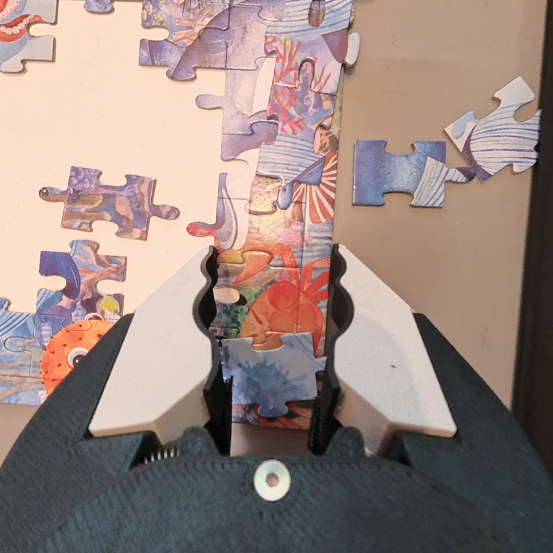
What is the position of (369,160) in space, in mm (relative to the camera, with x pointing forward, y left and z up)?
(152, -48, 61)

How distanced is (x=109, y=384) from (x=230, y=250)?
9.4 centimetres

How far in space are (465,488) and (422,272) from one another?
0.375ft

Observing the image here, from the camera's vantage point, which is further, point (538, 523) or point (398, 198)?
point (398, 198)

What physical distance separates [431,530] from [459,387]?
34mm

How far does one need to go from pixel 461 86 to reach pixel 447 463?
6.95 inches

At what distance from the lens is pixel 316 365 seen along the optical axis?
15.0 centimetres

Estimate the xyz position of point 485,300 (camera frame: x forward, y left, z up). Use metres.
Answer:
(0.149, -0.106, -0.012)

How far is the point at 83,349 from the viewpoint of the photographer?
154mm

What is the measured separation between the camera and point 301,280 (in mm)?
151

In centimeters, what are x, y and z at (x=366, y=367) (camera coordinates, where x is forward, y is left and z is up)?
(7.4, -2.3, -2.3)

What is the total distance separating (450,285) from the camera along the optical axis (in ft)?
0.490

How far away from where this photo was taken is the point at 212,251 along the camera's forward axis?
0.421 feet

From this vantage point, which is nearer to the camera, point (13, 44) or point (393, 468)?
point (393, 468)

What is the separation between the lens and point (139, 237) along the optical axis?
154mm

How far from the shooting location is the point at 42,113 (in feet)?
0.516

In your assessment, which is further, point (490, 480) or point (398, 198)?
point (398, 198)

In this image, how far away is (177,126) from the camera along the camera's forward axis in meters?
0.155

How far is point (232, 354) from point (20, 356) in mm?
114

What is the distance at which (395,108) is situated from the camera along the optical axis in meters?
0.152

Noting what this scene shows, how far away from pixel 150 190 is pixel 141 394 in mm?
120
